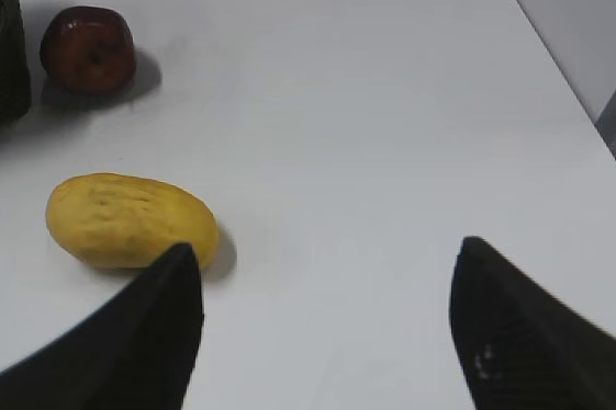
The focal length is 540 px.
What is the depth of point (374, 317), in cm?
34.1
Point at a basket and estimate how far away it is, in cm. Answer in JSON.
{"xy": [2, 33], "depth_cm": 37.5}
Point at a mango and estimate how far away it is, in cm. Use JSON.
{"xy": [130, 219], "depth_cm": 32.7}
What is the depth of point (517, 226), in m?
0.38
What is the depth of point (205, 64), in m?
0.48
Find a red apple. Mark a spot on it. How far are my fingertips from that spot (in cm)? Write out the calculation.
Where the fingertips would meet: pixel (329, 285), depth ≈ 12.1 cm
Red apple: pixel (88, 47), depth ≈ 41.8 cm
Ahead = object depth − fingertip depth = 41.8 − 12.1 = 29.7 cm
Right of the fingertips ≈ -18.9 cm
Down from the fingertips ≈ -12.2 cm
Straight-line distance = √(ahead² + right² + down²) = √(29.7² + (-18.9)² + (-12.2)²) = 37.3 cm
